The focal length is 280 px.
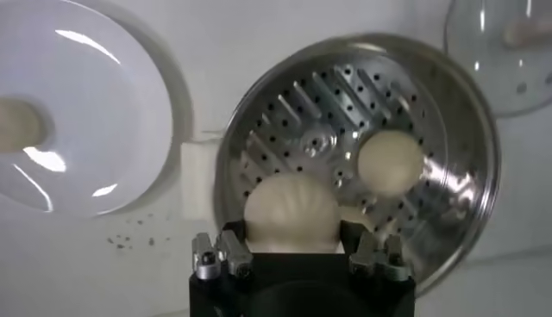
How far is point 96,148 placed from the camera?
1.477 ft

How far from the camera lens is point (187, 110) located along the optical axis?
17.84 inches

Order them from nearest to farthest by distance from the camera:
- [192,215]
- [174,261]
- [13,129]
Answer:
[192,215], [13,129], [174,261]

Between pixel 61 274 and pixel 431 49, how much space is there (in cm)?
65.8

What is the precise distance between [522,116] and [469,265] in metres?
0.314

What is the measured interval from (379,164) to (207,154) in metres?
0.186

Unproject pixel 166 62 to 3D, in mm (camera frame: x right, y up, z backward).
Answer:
(-173, 150, -432)

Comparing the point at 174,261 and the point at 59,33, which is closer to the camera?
the point at 59,33

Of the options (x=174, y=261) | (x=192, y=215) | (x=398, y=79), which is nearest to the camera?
(x=192, y=215)

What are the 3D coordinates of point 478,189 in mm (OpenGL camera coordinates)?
(223, -34, -314)

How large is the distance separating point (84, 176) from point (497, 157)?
573 mm

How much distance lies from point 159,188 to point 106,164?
0.090 metres

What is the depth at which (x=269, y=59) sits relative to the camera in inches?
17.64

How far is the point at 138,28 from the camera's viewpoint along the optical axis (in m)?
0.417

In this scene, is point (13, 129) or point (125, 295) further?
point (125, 295)

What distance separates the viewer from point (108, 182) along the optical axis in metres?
0.464

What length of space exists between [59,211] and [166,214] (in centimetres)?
17.0

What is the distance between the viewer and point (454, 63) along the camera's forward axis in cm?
25.8

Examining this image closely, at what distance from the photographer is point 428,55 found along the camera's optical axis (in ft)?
0.846

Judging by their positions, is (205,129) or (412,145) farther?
(205,129)

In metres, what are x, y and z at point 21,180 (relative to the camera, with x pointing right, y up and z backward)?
(-0.412, -0.033, -0.449)

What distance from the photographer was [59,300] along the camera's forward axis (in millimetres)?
512

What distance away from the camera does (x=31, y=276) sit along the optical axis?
49.6 centimetres
